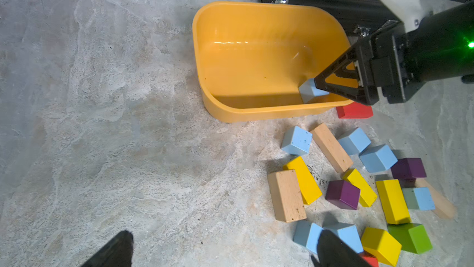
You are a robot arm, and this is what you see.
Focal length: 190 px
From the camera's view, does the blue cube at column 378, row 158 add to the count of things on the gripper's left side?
no
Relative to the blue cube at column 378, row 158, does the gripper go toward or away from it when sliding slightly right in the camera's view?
toward
